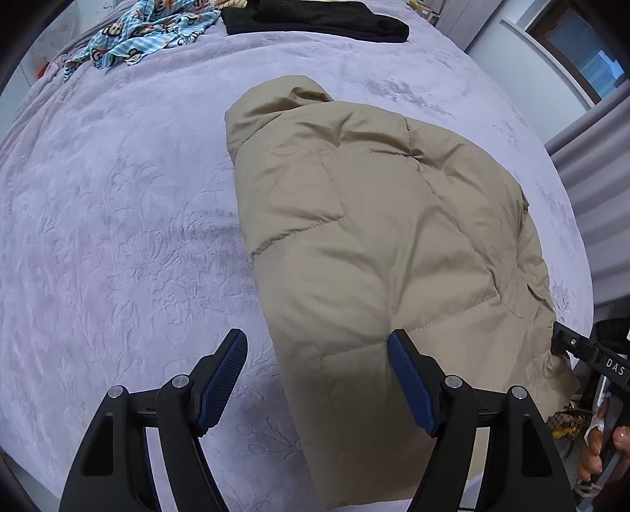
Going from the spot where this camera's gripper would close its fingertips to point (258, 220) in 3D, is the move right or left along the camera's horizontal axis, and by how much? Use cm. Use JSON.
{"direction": "left", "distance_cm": 3.4}

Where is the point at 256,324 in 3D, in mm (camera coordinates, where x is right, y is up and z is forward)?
(-56, -50, 214)

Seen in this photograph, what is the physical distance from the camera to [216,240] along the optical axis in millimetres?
225

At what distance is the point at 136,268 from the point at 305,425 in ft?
0.724

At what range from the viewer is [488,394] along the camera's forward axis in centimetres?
6.3

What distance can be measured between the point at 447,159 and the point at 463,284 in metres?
0.101

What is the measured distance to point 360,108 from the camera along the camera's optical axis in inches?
6.21

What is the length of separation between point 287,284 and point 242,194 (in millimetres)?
72

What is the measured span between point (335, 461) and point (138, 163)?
35.8 centimetres

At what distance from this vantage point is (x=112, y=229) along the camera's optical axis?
0.203 meters

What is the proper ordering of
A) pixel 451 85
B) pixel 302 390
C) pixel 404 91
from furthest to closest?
1. pixel 451 85
2. pixel 404 91
3. pixel 302 390

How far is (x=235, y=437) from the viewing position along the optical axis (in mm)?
173

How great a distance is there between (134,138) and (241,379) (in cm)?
34.3

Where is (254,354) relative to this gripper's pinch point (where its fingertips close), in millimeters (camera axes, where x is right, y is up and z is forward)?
(-56, -41, 73)

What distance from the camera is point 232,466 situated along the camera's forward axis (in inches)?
6.29

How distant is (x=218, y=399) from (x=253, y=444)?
151 mm

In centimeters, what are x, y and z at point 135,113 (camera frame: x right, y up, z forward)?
(-28.5, 24.4, 24.0)

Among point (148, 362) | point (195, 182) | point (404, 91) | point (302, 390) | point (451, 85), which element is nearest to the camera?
point (302, 390)

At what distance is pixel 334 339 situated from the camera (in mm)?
111

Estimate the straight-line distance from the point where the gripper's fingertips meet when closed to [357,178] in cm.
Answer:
9.5

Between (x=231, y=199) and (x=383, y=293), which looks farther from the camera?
(x=231, y=199)

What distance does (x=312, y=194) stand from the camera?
5.23 inches

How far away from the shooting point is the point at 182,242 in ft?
0.708

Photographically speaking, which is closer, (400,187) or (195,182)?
(400,187)

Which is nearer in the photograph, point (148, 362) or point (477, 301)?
point (477, 301)

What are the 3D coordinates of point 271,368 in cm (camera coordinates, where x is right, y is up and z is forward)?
(-4.1, -8.7, 20.1)

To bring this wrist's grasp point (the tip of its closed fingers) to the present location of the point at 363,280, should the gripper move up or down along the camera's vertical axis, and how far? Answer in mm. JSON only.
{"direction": "up", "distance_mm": 29}
